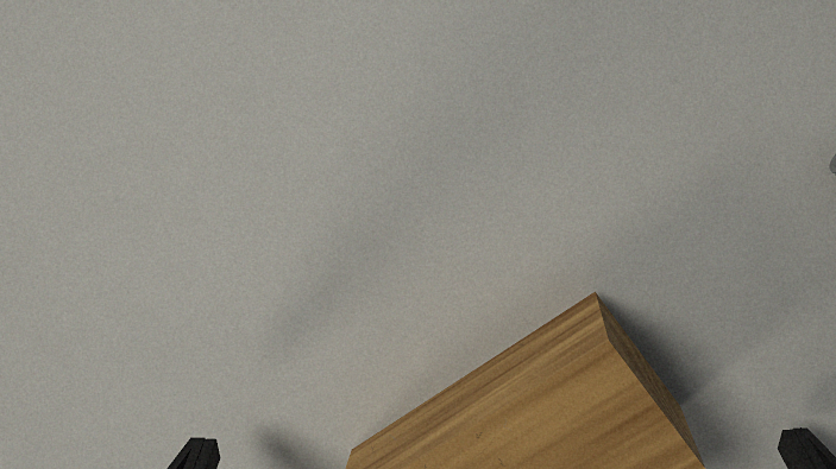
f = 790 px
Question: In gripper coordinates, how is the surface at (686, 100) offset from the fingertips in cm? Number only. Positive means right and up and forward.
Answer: [3.2, 6.1, 1.8]

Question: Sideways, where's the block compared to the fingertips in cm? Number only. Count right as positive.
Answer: 0.2

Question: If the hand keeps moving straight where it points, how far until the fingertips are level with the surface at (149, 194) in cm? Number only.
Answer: 2.2

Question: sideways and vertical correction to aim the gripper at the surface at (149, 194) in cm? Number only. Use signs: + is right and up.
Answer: [-6.5, 4.3]

